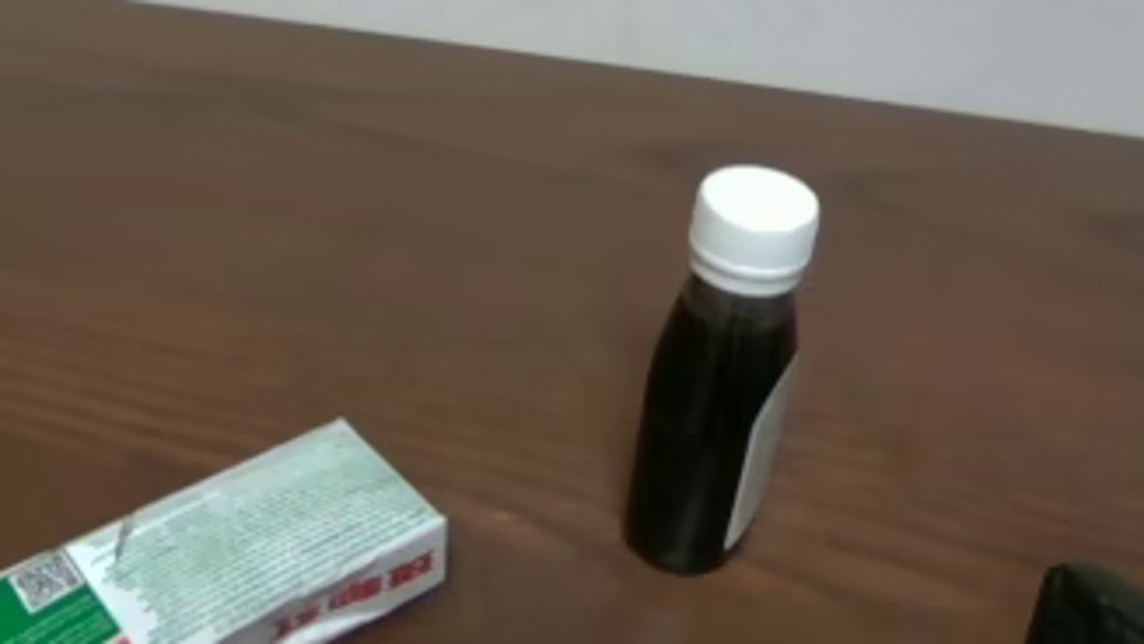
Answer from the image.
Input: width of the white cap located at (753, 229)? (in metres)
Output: It measures about 0.029 m.
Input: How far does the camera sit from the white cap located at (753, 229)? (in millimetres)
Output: Maybe 266 mm.
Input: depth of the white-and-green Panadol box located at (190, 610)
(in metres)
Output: I'd estimate 0.262 m.
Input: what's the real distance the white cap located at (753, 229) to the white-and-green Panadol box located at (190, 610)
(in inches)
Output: It's about 6.2 in.
